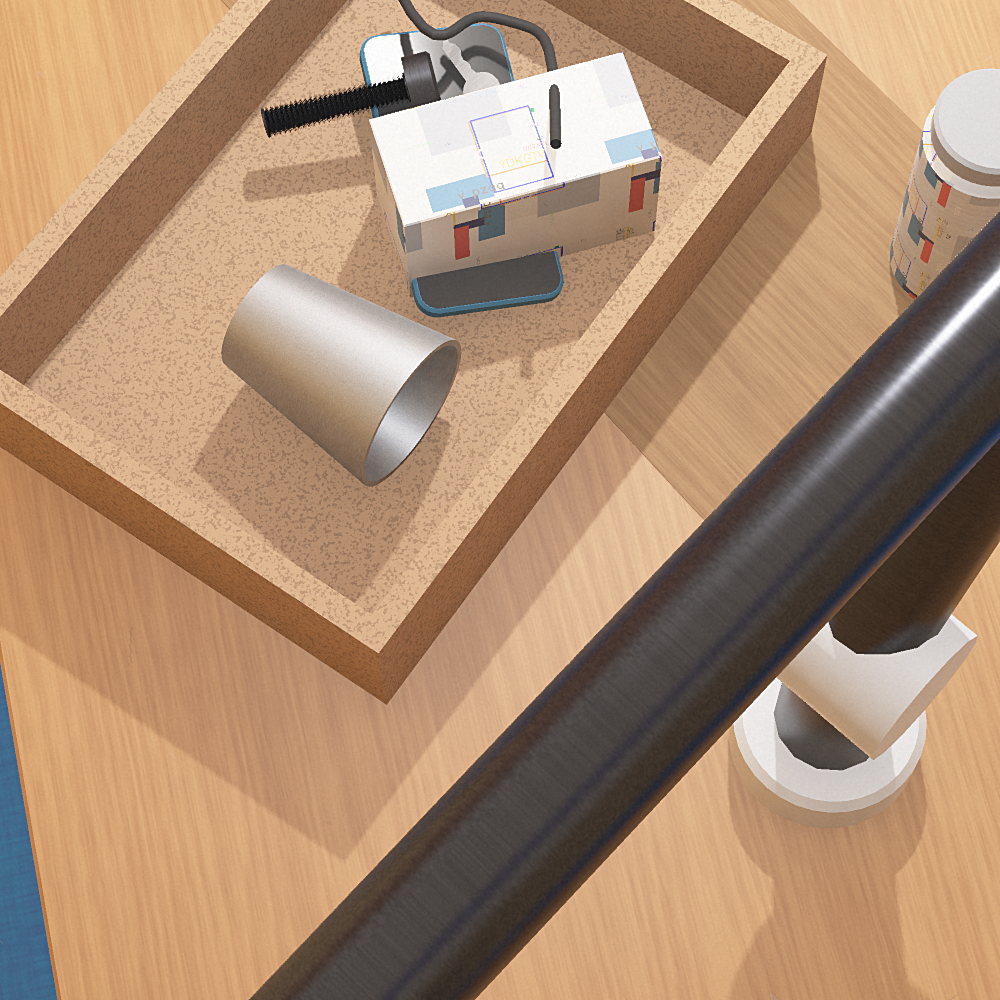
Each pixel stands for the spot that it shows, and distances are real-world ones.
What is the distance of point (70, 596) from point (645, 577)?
27.9 cm

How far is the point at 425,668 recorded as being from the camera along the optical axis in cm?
122.5

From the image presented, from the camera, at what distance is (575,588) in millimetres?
1240

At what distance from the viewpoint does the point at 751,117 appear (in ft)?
4.11

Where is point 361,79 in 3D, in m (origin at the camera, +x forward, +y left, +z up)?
(1.347, 0.073, 0.221)

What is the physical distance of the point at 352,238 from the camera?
1311 millimetres

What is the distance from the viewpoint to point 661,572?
2.700 ft

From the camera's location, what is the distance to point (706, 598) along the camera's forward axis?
2.646ft

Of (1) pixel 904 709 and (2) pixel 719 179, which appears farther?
(2) pixel 719 179

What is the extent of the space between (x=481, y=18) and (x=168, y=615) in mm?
347

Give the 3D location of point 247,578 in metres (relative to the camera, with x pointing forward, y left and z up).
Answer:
(1.183, 0.117, -0.036)

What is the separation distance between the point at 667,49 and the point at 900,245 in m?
0.17

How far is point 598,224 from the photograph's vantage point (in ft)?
4.22

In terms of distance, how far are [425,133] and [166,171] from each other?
0.453 feet

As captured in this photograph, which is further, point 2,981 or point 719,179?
point 2,981

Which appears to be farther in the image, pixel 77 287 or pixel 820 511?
pixel 77 287

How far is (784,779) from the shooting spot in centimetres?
116.7

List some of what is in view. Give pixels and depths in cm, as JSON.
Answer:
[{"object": "box", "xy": [510, 175], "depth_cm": 123.7}, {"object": "cup", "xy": [341, 368], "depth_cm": 119.8}]
